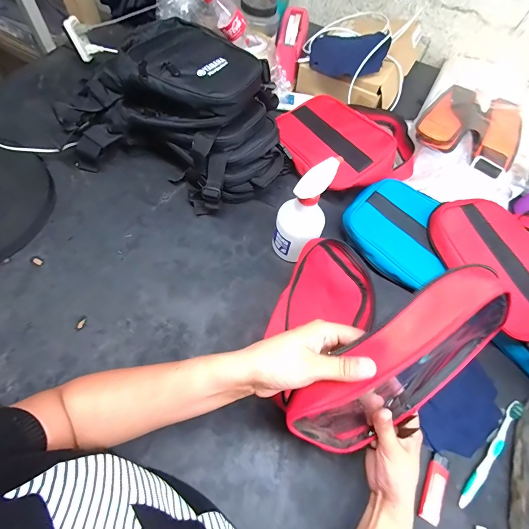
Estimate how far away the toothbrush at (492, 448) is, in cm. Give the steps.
Edge pixels: (520, 402), (460, 508)
True size across the view ≈ 17.1 cm
Size in pixels = √((520 - 460)² + (508 - 402)²) = 122 px
Focal length ≈ 300 px
Depth = focal length × true size / size in pixels = 300 × 17.1 / 122 = 42.0 cm
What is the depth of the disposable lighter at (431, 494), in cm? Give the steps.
Edge pixels: (441, 455), (427, 522)
True size across the view ≈ 9.1 cm
Size in pixels = √((441 - 427)² + (522 - 455)²) = 68 px
Depth = focal length × true size / size in pixels = 300 × 9.1 / 68 = 40.1 cm
